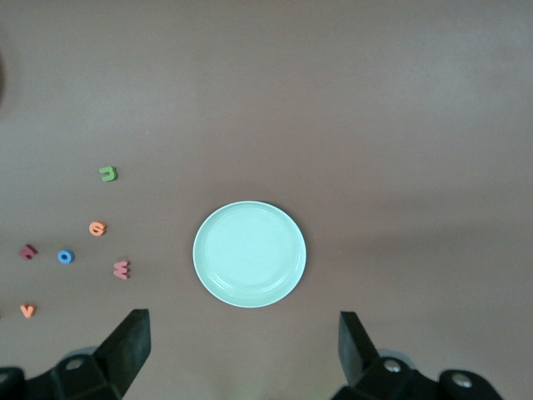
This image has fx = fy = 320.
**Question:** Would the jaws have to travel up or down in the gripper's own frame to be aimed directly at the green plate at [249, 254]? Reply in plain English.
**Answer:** To aim directly at the green plate at [249, 254], the end effector must shift, in its own frame, down.

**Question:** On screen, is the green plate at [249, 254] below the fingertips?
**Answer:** Nope.

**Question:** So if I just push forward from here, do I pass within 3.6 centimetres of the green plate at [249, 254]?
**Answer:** nope

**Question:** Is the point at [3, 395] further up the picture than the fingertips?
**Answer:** Nope.

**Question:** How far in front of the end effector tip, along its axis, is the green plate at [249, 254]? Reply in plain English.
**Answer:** Projected onto the approach axis, the distance from the fingertips to the green plate at [249, 254] comes to 16.3 inches.

